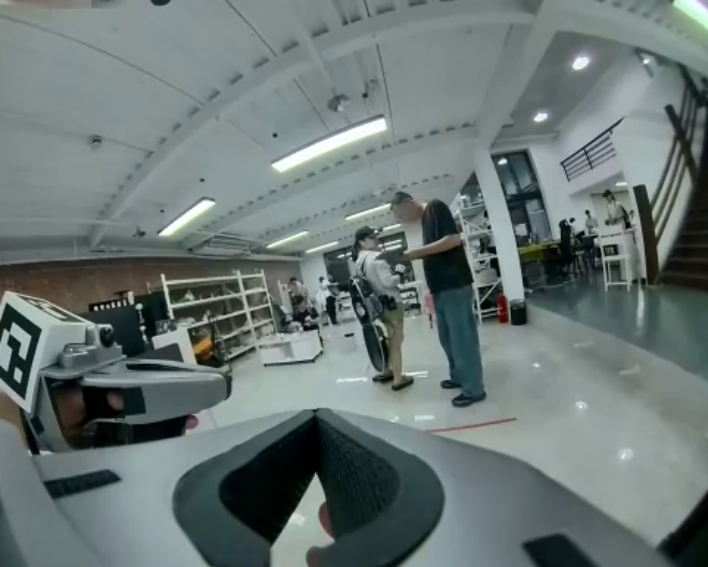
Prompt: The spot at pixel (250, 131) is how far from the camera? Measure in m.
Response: Approximately 1.93 metres.

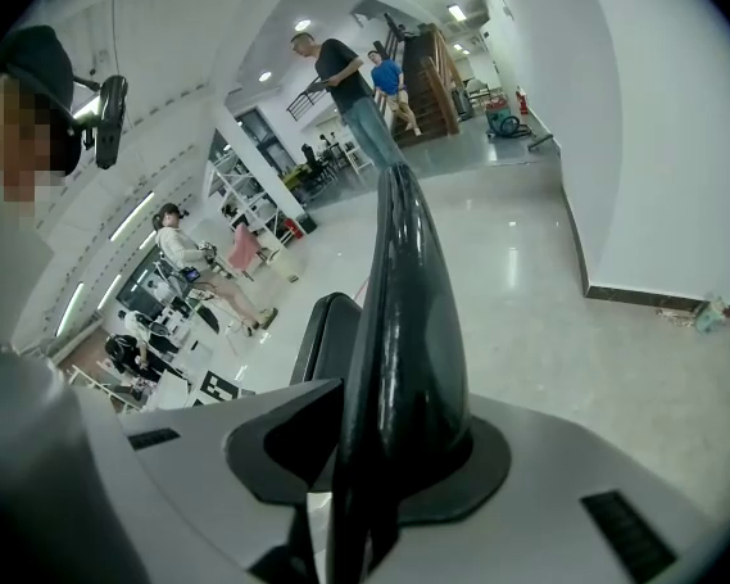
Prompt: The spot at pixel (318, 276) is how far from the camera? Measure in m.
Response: Approximately 1.96 metres.

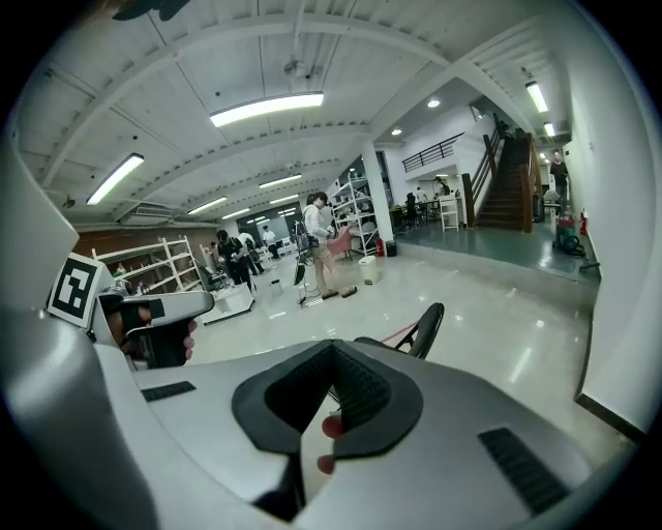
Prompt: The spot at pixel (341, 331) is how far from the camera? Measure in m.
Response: Approximately 1.54 metres.

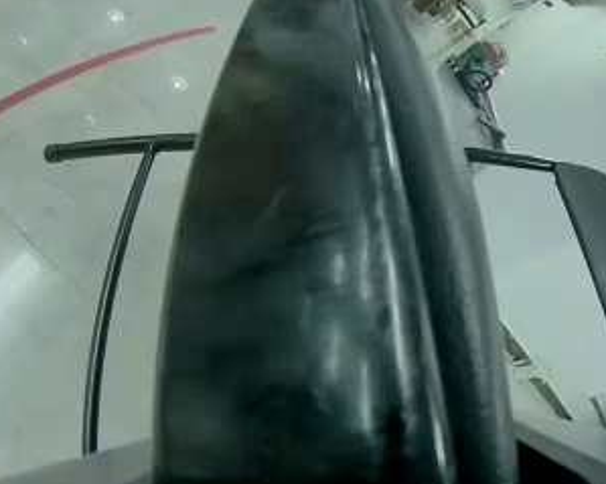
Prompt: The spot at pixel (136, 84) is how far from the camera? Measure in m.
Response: Approximately 0.67 metres.

